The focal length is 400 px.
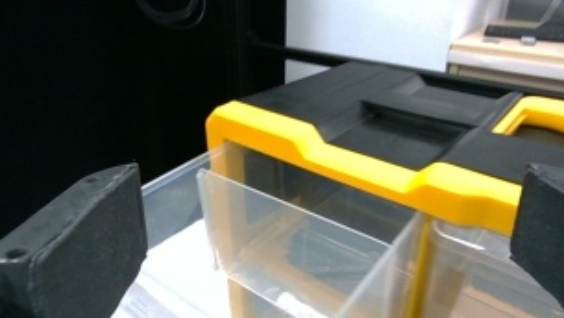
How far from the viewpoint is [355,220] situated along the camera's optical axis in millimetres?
218

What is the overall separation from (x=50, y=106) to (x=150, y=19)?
0.43m

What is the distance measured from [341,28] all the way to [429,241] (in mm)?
1466

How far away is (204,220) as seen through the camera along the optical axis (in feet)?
0.78

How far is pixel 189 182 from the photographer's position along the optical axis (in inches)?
8.70

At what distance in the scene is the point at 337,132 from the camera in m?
0.22

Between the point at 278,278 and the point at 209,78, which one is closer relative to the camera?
the point at 278,278

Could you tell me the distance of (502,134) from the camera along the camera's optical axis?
0.645ft

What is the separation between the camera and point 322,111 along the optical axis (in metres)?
0.23

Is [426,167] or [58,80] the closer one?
[426,167]

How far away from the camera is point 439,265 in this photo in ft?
0.61

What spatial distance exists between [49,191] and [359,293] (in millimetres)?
1388

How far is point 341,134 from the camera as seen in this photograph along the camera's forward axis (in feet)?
0.71

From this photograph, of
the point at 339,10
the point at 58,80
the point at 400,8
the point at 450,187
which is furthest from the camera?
the point at 339,10

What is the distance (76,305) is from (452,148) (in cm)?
16.1

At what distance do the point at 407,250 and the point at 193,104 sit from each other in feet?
5.02

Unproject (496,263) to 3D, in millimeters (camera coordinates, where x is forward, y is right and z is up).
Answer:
(162, 88, -43)

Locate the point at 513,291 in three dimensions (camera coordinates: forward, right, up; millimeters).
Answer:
(167, 98, -56)

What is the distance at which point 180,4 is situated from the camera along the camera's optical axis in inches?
57.10

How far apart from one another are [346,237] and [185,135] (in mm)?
1535

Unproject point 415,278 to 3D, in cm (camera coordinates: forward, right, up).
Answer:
(19.5, 6.5, -5.8)

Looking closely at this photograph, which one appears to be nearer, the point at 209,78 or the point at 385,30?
the point at 385,30

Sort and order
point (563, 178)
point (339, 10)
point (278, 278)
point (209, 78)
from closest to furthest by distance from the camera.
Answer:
point (563, 178), point (278, 278), point (339, 10), point (209, 78)
